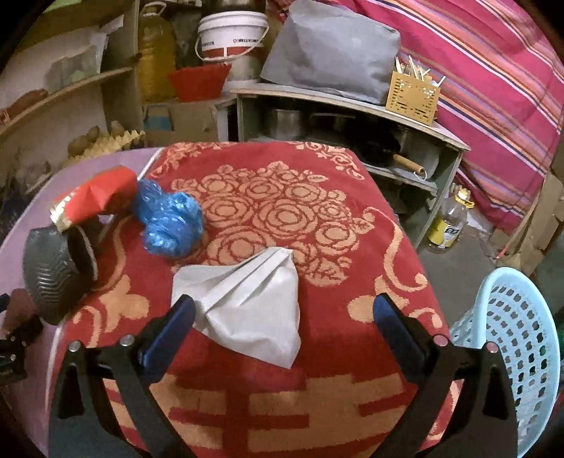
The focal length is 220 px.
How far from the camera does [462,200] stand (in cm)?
70.5

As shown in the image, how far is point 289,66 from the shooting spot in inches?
25.05

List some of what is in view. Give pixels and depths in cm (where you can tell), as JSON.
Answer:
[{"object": "pale blue basket", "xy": [514, 341]}, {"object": "red packet", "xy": [102, 197], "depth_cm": 14.3}, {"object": "blue plastic wad", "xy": [169, 221], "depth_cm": 15.3}, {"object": "crumpled white paper", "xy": [246, 306], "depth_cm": 12.3}, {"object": "red floral cloth", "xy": [352, 275], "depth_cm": 16.9}]

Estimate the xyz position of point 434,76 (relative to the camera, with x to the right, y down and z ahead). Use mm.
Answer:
(627, -644, 556)

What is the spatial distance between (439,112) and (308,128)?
0.601 m

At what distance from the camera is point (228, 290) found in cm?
12.4

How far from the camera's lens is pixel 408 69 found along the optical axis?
43.8cm

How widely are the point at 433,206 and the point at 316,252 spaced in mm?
666

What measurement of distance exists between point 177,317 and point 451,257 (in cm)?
119.6

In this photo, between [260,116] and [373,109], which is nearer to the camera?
[373,109]

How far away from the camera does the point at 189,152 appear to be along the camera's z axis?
305 millimetres

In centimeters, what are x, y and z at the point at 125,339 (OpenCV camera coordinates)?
(-6.3, 4.3, 6.1)

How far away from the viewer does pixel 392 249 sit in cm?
19.0

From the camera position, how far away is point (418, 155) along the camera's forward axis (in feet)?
2.022

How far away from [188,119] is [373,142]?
59.3cm

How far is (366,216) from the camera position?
222mm

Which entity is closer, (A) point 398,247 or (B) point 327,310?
(B) point 327,310

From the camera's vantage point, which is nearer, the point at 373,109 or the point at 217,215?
the point at 217,215
